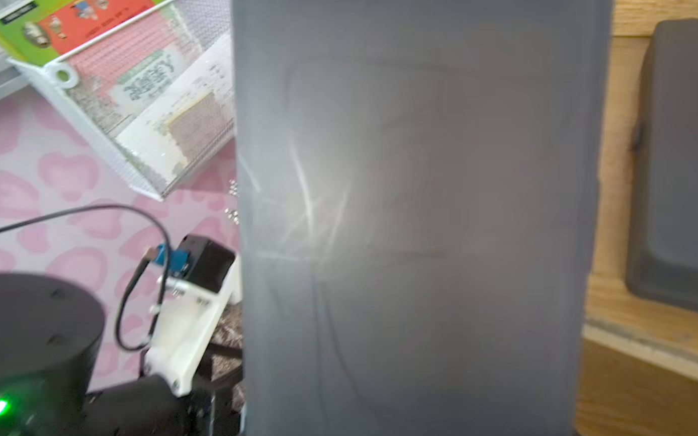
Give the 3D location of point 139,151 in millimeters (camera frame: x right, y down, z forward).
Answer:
(-270, -80, 493)

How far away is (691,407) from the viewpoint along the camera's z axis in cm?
20.7

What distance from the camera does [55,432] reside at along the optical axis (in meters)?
0.158

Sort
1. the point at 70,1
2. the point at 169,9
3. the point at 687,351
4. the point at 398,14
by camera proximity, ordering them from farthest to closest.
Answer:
the point at 169,9
the point at 70,1
the point at 687,351
the point at 398,14

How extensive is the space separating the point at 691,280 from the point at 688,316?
20mm

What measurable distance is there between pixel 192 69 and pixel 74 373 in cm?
45.6

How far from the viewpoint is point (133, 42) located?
47.7 centimetres

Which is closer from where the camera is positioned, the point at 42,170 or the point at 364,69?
the point at 364,69

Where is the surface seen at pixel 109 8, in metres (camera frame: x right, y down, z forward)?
(-0.284, -0.235, 0.468)

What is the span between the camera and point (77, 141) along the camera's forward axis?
535 mm

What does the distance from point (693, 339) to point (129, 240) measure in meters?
0.693

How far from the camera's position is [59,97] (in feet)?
1.448

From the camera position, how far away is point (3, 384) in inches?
5.28

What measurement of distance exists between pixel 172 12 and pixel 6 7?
0.158 m

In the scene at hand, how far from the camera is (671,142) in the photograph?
0.488 ft

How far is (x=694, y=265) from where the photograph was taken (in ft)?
0.362

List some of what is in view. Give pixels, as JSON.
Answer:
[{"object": "black pencil case", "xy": [417, 197]}]

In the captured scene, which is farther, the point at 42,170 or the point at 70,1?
the point at 42,170
